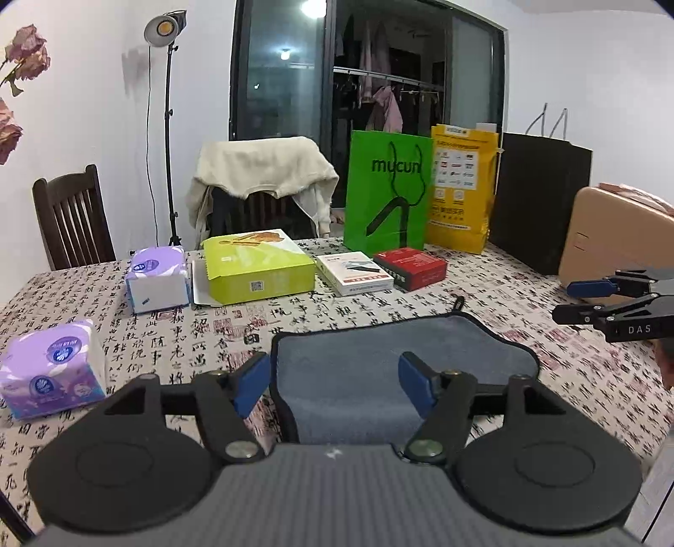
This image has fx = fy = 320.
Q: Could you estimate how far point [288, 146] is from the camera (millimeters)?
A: 1345 millimeters
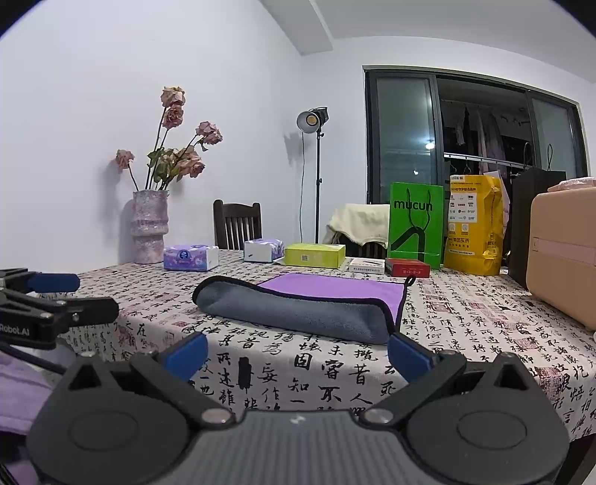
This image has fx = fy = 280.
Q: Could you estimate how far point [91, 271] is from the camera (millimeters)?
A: 672 millimeters
